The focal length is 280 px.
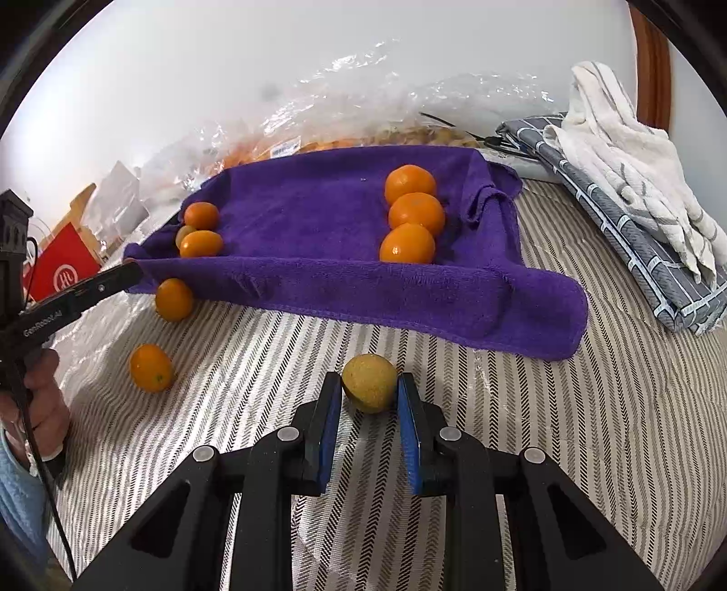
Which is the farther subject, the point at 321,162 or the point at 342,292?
the point at 321,162

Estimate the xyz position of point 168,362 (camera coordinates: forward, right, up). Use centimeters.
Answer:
(14.3, -12.9, -3.4)

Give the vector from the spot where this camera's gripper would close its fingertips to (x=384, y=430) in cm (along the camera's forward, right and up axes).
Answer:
(-1.3, 0.6, -1.7)

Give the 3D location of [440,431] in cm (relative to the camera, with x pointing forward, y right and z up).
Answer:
(7.9, 2.2, -3.8)

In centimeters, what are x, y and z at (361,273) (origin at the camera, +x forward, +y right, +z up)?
(13.6, -0.4, 1.7)

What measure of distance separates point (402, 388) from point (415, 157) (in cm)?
24.4

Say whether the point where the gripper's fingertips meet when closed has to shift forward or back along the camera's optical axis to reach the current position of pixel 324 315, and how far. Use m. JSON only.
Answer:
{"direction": "forward", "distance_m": 0.036}

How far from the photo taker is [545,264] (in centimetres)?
17.1

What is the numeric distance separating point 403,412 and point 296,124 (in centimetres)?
42.3

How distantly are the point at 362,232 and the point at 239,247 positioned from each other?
0.113m

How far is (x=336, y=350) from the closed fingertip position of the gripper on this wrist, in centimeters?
3.2

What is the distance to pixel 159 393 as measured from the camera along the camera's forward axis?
142 mm

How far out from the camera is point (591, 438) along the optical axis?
0.300ft

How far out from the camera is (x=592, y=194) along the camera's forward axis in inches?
6.48

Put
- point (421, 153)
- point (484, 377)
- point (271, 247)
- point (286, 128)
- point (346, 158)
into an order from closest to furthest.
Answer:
point (484, 377) < point (271, 247) < point (421, 153) < point (346, 158) < point (286, 128)

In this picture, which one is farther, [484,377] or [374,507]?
[484,377]

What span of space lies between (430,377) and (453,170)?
205 millimetres

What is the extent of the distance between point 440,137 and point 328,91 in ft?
0.614

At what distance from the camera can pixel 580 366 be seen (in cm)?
11.8

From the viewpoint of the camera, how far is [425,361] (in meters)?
0.138

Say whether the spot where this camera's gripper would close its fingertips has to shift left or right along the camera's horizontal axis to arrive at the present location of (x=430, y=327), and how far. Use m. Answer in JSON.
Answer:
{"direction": "right", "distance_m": 0.031}

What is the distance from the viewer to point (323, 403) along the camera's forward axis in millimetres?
95

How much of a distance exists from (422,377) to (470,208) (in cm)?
12.4

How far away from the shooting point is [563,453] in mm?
91

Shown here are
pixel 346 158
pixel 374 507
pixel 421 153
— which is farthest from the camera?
pixel 346 158

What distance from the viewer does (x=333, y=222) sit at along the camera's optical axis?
0.746 feet

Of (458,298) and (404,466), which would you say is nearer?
(404,466)
